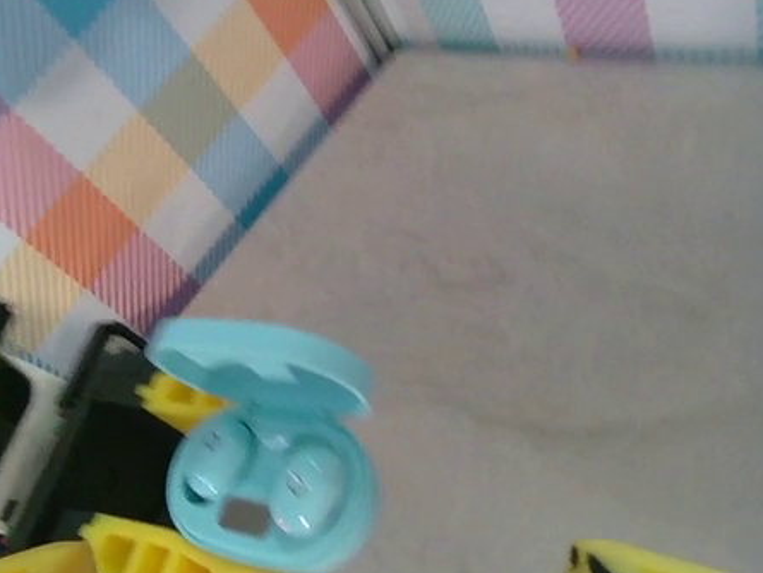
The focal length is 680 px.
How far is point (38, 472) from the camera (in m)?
0.21
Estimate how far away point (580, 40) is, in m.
0.65
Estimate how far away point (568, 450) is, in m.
0.43
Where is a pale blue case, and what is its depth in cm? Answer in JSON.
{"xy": [290, 379], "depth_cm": 16.2}
